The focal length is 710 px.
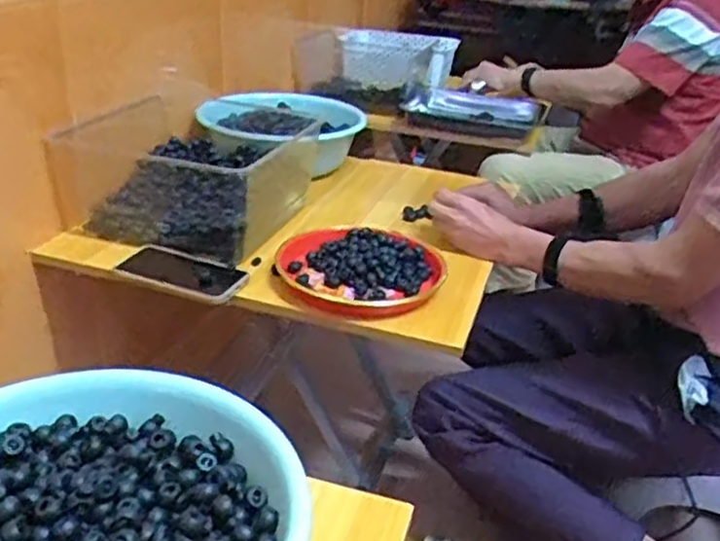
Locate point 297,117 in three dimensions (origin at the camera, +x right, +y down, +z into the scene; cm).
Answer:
(-10.7, -26.1, 121.6)

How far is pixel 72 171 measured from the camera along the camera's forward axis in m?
1.001

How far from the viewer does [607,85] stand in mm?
1355

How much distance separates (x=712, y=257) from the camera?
0.798m

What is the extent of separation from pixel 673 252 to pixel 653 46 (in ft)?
1.998

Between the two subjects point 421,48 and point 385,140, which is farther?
point 385,140

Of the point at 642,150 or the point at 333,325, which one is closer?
the point at 333,325

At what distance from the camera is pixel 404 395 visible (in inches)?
53.60

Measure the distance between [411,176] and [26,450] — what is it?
0.842 meters

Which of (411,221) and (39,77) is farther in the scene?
(411,221)

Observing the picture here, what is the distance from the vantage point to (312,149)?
1138 mm

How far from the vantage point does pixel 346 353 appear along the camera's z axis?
1333 millimetres

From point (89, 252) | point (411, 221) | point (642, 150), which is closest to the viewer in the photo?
point (89, 252)

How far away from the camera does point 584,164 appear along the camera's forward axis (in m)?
1.476

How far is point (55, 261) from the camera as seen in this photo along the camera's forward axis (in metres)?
0.945

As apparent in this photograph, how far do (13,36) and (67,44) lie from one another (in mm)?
89

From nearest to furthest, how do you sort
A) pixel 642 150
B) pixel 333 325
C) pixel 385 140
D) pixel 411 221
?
pixel 333 325 → pixel 411 221 → pixel 642 150 → pixel 385 140

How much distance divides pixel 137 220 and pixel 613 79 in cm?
89.4

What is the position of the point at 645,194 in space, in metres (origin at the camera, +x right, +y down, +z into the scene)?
(0.422, -0.113, 1.055)

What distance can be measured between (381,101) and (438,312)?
2.180ft

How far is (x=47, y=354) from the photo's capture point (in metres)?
1.027

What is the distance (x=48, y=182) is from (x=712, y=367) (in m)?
0.888

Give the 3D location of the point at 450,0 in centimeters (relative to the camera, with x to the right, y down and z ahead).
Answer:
(25.9, -76.9, 203.2)
